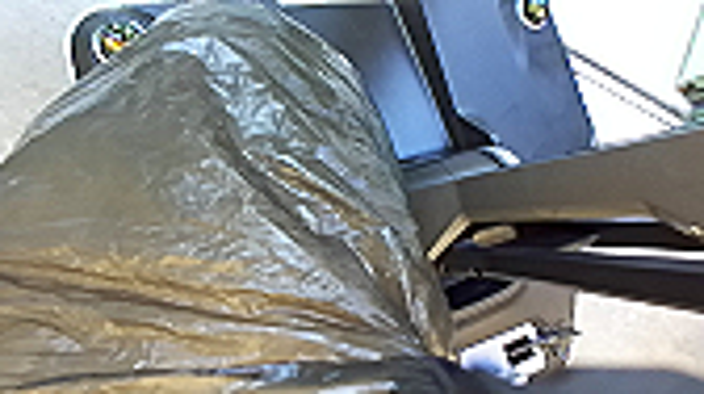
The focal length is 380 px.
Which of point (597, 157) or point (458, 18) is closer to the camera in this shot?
point (597, 157)

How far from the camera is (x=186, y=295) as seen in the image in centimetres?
11.9

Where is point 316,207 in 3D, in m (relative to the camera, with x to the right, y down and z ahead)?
(-0.013, 0.004, 0.139)

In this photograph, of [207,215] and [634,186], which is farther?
[634,186]

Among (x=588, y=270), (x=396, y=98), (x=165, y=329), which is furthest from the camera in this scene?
(x=396, y=98)

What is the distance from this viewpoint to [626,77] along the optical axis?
1152 mm

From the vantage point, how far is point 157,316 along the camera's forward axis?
117 millimetres

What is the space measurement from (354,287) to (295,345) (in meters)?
0.025

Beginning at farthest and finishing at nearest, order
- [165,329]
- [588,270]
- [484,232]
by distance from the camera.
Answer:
[484,232] > [588,270] > [165,329]

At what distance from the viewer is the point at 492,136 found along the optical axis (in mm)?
523

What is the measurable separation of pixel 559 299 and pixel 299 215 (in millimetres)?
495

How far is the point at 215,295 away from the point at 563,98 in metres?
0.644

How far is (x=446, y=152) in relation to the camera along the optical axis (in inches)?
20.37

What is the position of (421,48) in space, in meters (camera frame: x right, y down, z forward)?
(0.099, -0.213, 0.541)

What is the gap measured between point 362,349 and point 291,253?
37 millimetres

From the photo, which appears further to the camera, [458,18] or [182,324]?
[458,18]

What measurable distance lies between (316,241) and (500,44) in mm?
540

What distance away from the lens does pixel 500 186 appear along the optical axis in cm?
24.0

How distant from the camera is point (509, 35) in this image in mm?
560

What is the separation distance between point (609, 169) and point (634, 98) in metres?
1.276

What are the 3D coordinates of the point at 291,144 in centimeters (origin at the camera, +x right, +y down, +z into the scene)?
(-2.4, -2.1, 15.2)

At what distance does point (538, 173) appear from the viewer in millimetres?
212

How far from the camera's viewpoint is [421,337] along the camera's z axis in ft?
0.423
